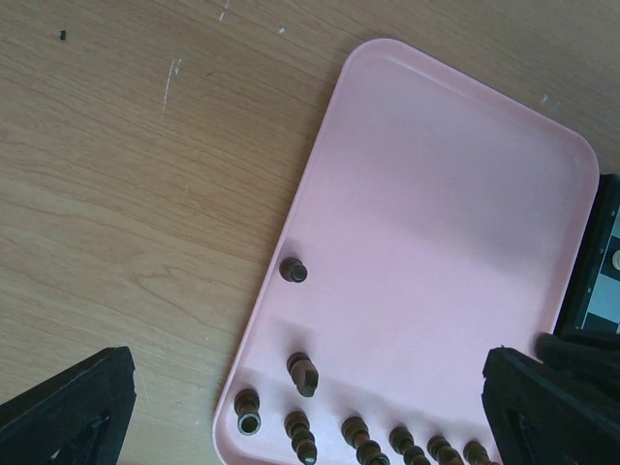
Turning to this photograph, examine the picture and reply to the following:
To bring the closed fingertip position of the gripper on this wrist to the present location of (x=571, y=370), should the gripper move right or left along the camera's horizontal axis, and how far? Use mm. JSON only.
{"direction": "right", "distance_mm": 126}

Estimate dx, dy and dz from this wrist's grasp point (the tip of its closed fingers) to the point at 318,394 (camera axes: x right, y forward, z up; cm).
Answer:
(0.7, 16.4, -7.6)

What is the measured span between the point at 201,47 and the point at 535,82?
0.834 ft

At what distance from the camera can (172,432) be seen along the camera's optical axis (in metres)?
0.241

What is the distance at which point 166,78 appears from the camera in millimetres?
239

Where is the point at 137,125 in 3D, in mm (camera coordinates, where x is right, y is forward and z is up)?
(-106, 236, 68)

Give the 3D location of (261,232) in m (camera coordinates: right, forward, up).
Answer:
(-0.030, 0.253, 0.002)

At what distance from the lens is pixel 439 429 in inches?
10.99

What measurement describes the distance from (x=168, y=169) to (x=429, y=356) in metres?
0.225

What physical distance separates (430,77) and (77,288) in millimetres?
276

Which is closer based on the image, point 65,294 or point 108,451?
point 108,451

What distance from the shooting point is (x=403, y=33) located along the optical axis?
0.895ft

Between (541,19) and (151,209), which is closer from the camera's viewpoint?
(151,209)

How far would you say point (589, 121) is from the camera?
0.308 metres

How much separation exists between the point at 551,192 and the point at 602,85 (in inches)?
4.06

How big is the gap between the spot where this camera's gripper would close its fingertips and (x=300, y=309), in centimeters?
16.2

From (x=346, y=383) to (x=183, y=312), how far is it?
0.121m

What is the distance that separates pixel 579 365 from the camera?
173mm

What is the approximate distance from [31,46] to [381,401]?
1.051ft

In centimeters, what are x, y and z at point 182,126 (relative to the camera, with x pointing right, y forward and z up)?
(-7.9, 24.2, 6.9)

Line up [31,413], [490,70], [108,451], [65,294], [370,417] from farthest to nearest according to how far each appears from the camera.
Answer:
1. [490,70]
2. [370,417]
3. [65,294]
4. [108,451]
5. [31,413]

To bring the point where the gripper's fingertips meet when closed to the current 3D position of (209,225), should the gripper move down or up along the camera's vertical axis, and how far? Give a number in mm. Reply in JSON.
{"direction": "up", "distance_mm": 40}

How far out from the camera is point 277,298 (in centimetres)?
25.3

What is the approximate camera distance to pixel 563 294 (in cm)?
29.1

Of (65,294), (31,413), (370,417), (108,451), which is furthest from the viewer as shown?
(370,417)

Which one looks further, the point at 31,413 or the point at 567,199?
the point at 567,199

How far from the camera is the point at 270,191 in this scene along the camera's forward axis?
0.834 ft
